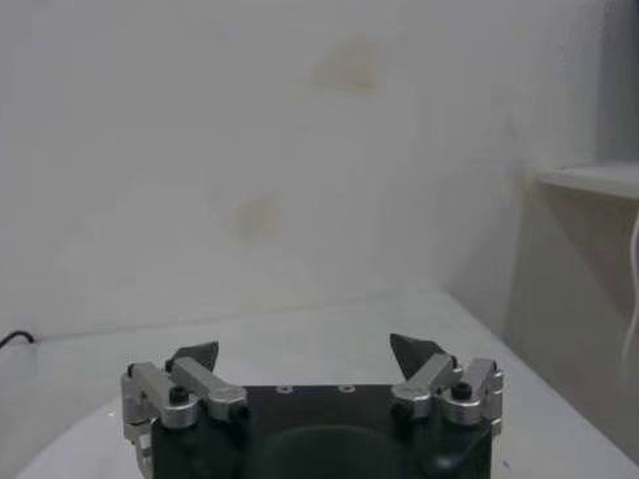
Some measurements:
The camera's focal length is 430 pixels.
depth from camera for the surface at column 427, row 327 The depth is 54.8 cm.
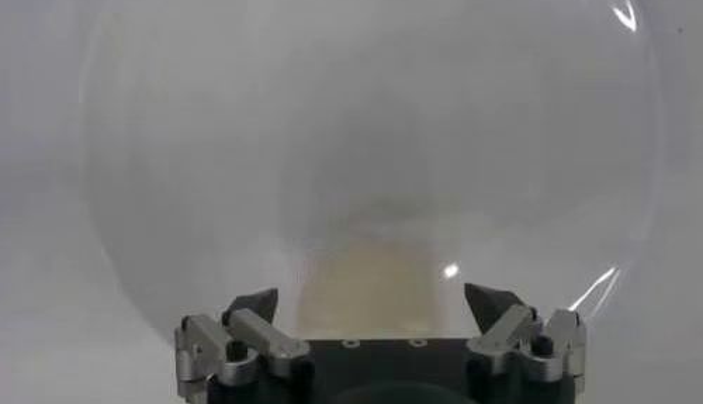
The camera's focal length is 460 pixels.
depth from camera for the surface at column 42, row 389 The depth is 28.3 cm.
